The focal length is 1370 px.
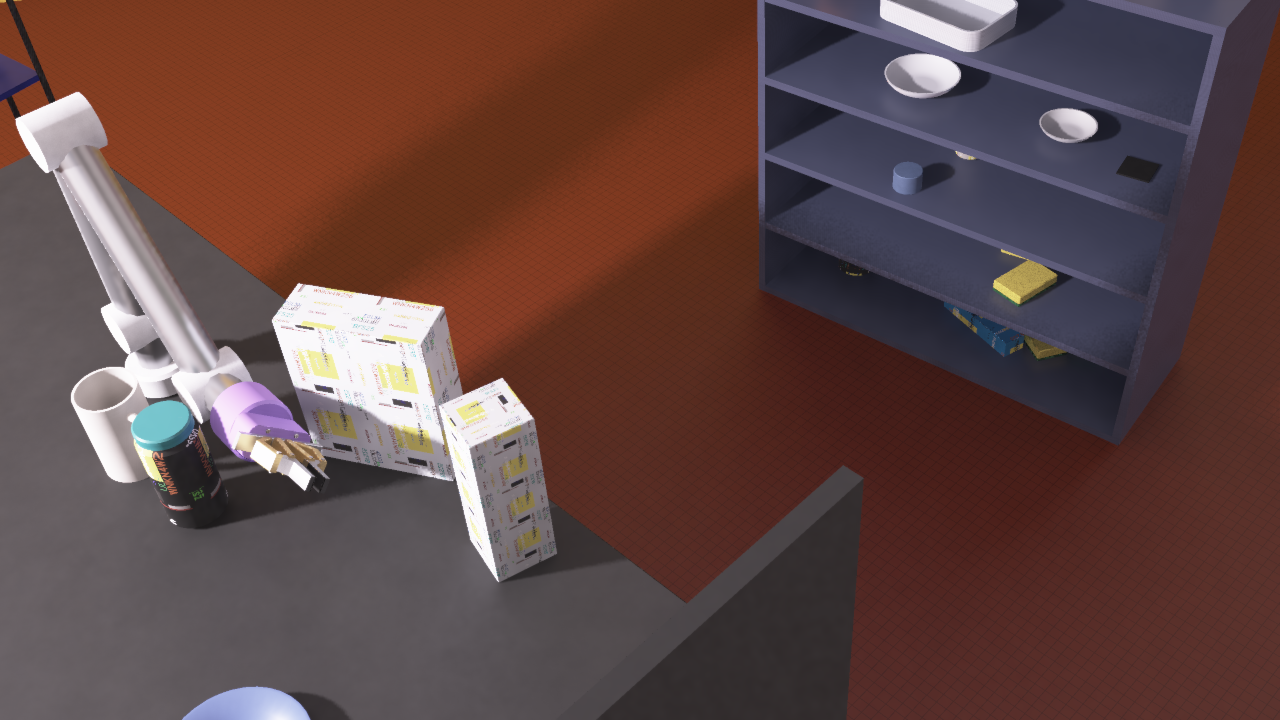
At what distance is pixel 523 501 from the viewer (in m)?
1.35

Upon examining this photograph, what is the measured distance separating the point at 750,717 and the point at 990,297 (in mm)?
1717

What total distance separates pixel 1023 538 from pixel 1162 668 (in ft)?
1.08

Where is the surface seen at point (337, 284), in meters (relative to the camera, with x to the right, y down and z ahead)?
(-0.690, -0.172, 3.126)

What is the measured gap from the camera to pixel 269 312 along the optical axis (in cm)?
173.7

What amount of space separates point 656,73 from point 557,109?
0.984 feet

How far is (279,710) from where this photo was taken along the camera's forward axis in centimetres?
129.5

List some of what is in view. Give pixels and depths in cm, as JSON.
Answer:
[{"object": "mug", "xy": [113, 420], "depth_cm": 147.4}]

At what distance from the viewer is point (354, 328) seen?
1391 millimetres

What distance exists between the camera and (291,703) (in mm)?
1294

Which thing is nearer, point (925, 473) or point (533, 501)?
point (533, 501)

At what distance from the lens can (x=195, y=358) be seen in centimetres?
148.2

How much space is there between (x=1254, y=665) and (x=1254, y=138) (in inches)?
60.79

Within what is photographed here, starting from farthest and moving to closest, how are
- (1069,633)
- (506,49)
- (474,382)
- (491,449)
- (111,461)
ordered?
1. (506,49)
2. (474,382)
3. (1069,633)
4. (111,461)
5. (491,449)

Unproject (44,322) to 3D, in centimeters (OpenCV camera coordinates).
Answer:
(-76.1, -4.8, 175.1)

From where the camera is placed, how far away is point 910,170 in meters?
2.62

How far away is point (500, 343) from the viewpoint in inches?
115.97

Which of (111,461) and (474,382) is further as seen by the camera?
(474,382)
